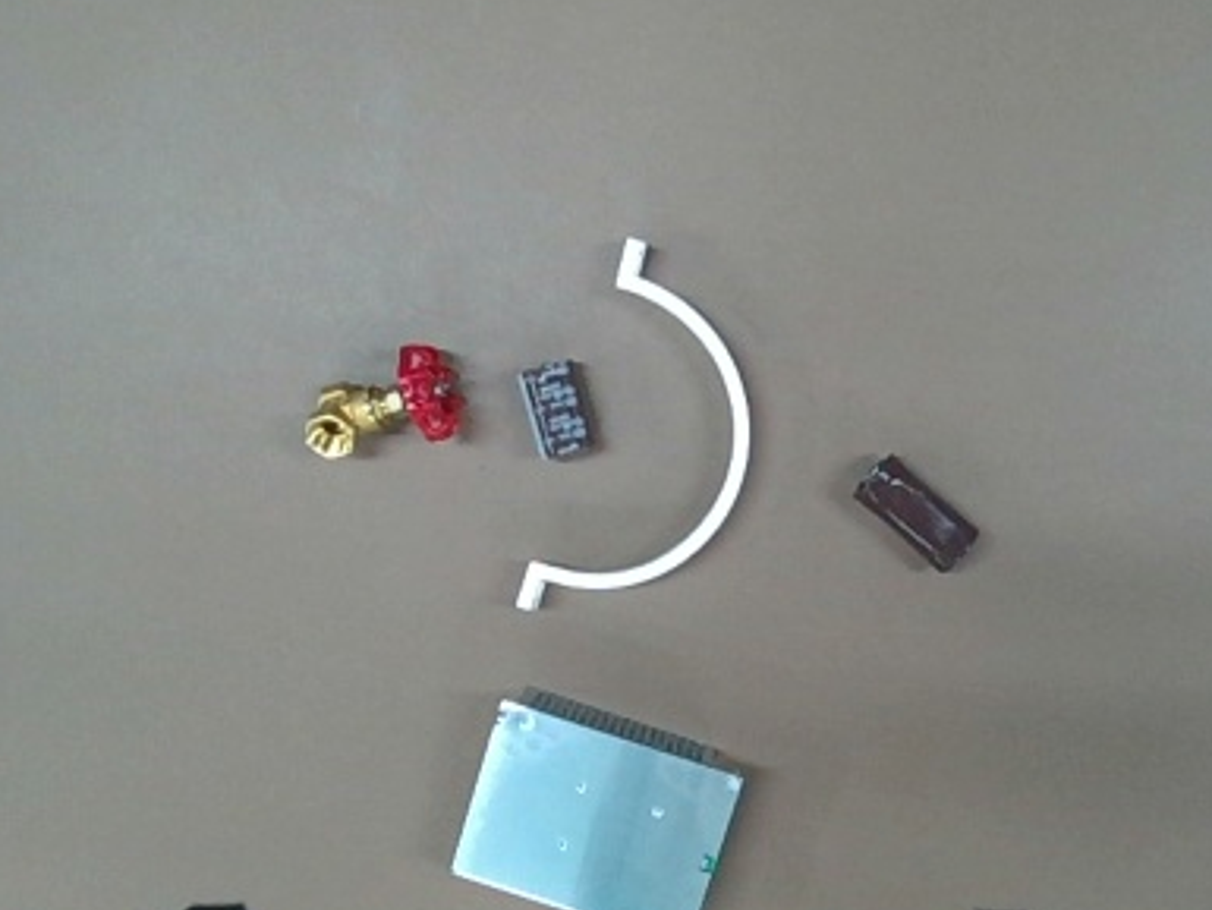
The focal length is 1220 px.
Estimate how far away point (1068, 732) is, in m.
0.648
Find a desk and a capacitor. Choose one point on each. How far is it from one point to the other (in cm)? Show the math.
Desk: at (51, 67), depth ≈ 63.8 cm
Capacitor: at (917, 517), depth ≈ 62.0 cm
Offset in the image plane ≈ 51.0 cm
Depth offset = 63.8 − 62.0 = 1.8 cm
Straight-line distance = √(offset in the image plane² + depth offset²) = √(51.0² + 1.8²) = 51.0 cm
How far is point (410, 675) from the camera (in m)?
0.663
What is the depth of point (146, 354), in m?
0.651
